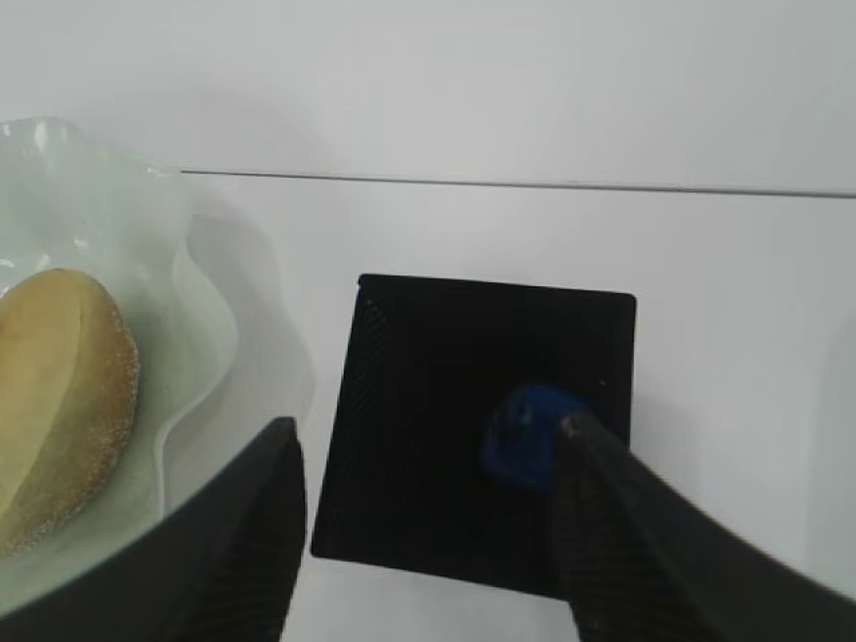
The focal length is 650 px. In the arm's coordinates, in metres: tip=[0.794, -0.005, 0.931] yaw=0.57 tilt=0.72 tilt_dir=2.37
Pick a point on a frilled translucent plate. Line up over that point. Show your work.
Frilled translucent plate: at (87, 206)
Spot straight below the gripper: (490, 454)
Offset right in the image ≈ -0.173 m
Offset up in the image ≈ 0.111 m
Image right, in the arm's axes = (cos(yaw), sin(yaw)) = (cos(0.57), sin(0.57)) = (0.842, 0.540)
Image up, in the arm's axes = (-sin(yaw), cos(yaw)) = (-0.540, 0.842)
Move = offset right × image right + offset up × image up = -0.173 × (0.842, 0.540) + 0.111 × (-0.540, 0.842) = (-0.206, 0.000) m
Goal = tip + move = (0.794, -0.005) + (-0.206, 0.000) = (0.588, -0.005) m
Length of the move = √((-0.206)² + 0.000²) = 0.206 m
Lined up before moving (within 0.02 m)? 0.206 ≥ 0.02, so no
